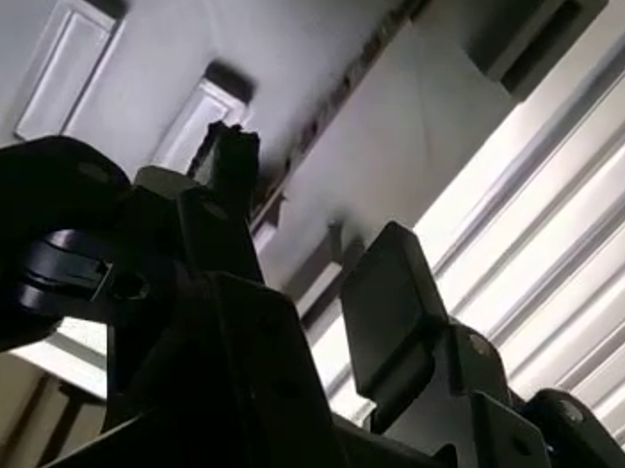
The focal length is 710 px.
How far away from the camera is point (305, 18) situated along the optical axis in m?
0.217

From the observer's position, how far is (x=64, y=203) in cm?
9.6

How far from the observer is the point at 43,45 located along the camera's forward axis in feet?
0.696

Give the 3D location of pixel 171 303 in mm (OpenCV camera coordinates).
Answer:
(-20, 10, 101)

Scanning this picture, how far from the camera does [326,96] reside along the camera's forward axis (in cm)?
22.9

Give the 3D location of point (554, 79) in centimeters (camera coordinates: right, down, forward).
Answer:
(7.9, -5.0, 23.2)

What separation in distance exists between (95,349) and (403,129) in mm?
157

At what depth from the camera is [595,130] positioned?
0.241 meters

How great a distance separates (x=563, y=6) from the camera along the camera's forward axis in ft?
0.652

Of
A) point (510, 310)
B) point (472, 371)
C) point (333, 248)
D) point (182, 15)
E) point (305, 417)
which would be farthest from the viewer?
point (510, 310)

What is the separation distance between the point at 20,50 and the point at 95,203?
14.7 centimetres

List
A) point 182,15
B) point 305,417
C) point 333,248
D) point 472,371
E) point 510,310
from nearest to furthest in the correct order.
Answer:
point 305,417
point 472,371
point 182,15
point 333,248
point 510,310

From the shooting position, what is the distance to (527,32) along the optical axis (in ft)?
0.649

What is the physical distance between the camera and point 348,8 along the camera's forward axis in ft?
0.705

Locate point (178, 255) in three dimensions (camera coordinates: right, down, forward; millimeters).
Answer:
(-20, 3, 103)

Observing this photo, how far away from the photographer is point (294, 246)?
0.832ft

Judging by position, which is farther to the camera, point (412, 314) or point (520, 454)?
point (412, 314)

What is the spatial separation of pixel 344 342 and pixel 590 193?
10.8 cm

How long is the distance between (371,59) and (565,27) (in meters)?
0.056

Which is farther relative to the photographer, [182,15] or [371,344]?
[182,15]

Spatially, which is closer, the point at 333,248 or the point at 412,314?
the point at 412,314

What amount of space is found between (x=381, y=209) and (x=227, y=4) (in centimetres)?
8.6

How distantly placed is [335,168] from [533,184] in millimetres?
71
